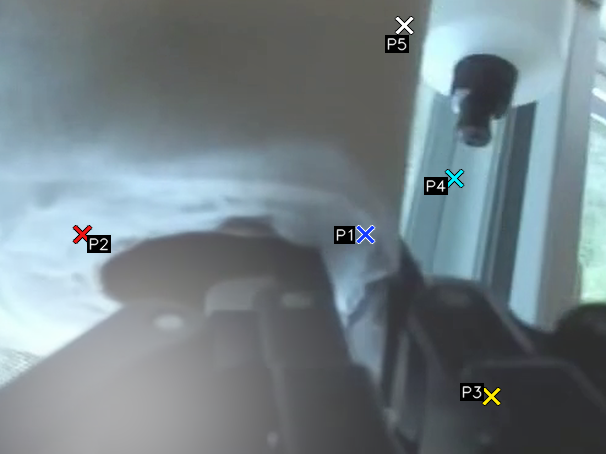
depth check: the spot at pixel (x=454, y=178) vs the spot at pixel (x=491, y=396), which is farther The spot at pixel (x=454, y=178)
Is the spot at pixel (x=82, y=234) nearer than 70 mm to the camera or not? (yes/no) No
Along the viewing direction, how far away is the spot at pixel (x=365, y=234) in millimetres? ~145 mm
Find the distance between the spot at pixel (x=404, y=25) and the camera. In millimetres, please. ~158 mm
